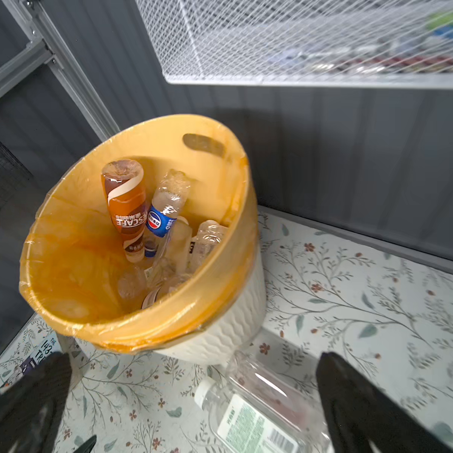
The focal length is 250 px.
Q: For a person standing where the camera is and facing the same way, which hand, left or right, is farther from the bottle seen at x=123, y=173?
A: Right
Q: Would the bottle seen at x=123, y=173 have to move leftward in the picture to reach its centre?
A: No
